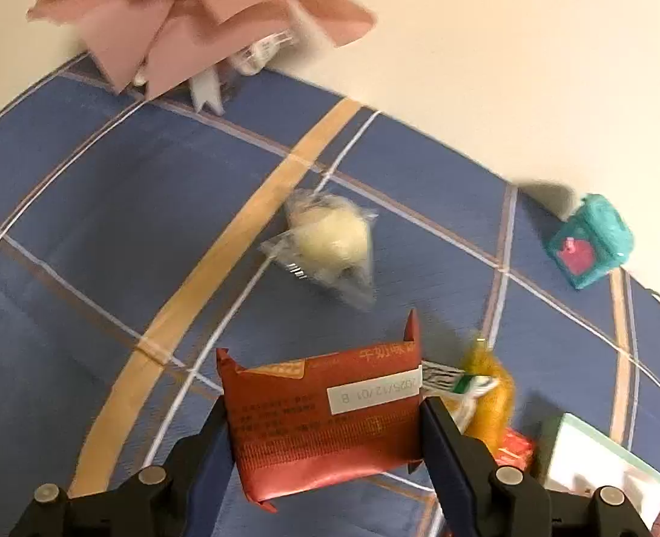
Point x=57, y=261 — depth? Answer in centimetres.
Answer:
Roughly 24.4 centimetres.
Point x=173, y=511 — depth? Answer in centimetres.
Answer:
Roughly 6.1 centimetres.
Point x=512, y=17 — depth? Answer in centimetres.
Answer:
Roughly 29.6 centimetres.
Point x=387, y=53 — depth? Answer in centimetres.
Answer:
Roughly 38.7 centimetres.
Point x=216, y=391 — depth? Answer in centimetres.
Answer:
Roughly 22.9 centimetres.
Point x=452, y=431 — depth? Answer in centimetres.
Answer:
Roughly 8.9 centimetres.
